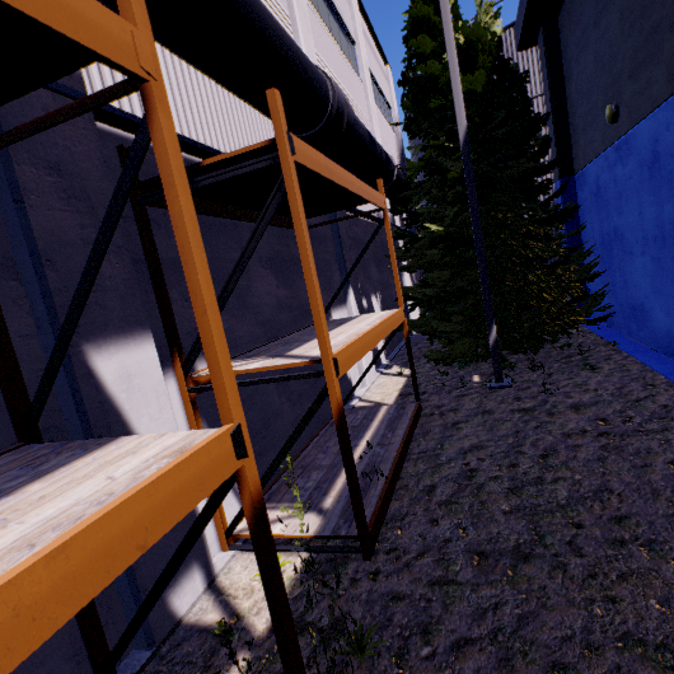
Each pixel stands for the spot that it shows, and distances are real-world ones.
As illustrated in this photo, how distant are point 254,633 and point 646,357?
9.50 meters

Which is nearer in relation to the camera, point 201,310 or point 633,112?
point 201,310

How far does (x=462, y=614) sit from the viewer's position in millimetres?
3425

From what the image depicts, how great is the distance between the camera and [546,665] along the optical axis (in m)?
2.85

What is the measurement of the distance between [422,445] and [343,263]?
5.57 m

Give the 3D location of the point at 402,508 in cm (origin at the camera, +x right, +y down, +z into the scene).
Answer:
(85, 221, 519)

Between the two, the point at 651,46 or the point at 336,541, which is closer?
the point at 336,541

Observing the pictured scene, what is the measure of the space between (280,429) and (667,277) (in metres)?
8.29

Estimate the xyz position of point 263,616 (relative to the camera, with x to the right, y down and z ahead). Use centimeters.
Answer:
(-70, 268, 391)

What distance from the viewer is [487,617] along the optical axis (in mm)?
3347

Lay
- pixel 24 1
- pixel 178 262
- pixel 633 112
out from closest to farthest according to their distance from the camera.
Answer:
1. pixel 24 1
2. pixel 178 262
3. pixel 633 112

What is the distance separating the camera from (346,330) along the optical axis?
6.35 metres

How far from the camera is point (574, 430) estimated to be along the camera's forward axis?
6.28m

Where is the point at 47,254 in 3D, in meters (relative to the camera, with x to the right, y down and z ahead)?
(-2.31, -0.65, 3.38)

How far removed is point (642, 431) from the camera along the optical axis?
19.0 ft

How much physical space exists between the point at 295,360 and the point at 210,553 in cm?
236

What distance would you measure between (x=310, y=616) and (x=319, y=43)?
14053 millimetres

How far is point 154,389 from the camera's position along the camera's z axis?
165 inches

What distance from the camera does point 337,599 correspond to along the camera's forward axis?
12.8ft

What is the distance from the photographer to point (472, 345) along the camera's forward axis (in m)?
12.1

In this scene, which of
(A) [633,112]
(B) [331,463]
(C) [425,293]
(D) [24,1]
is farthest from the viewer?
(C) [425,293]

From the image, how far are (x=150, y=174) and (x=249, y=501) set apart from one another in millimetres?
4078

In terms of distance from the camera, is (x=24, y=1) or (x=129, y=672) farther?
(x=129, y=672)
